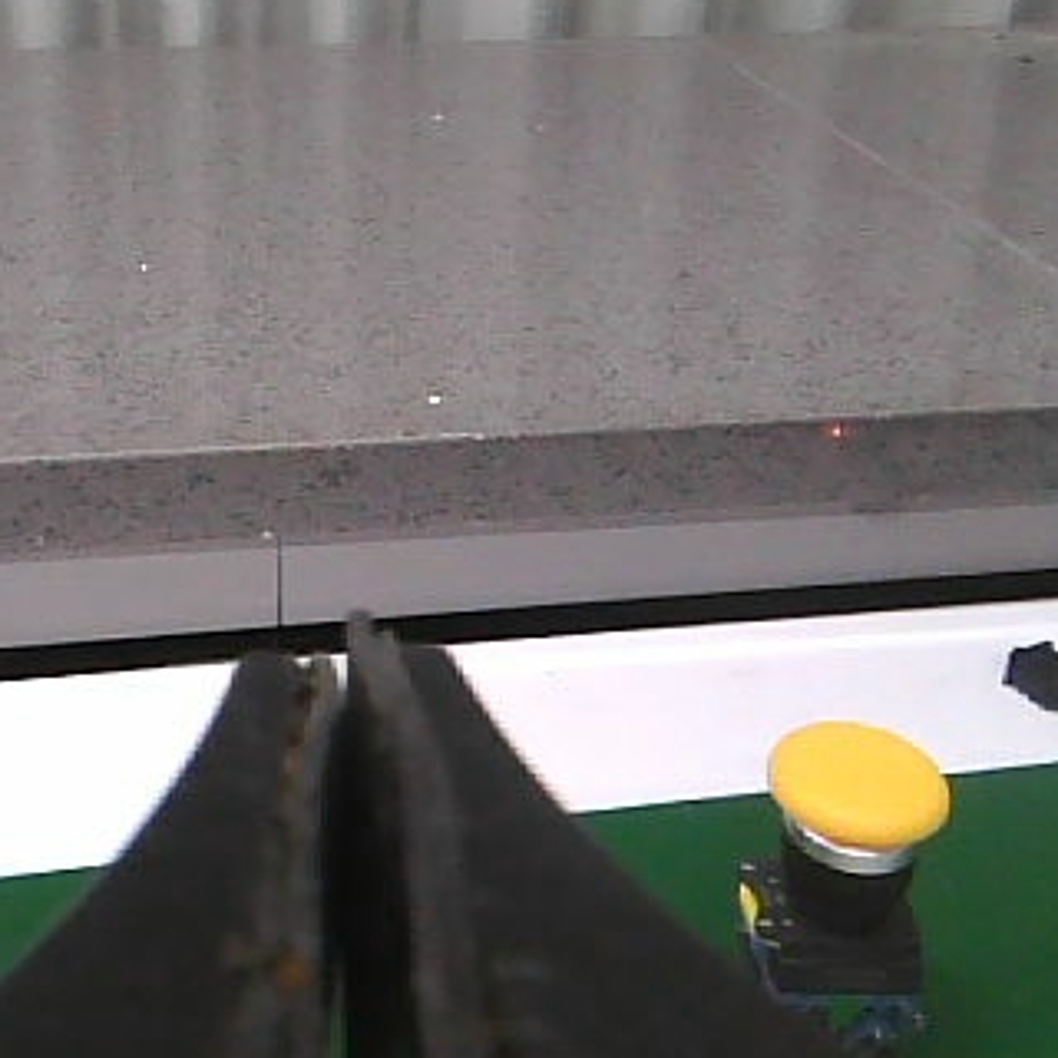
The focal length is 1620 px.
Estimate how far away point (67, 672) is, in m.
0.639
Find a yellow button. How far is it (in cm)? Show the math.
Pixel: (854, 785)
Opposite edges: (772, 785), (947, 785)
Size in the image = 947 - 772 = 175 px
True size ~ 3.6 cm
Distance = focal length * true size / size in the image = 1620 * 3.6 / 175 = 33.3 cm
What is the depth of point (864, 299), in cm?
73.2
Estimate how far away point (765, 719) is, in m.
0.607
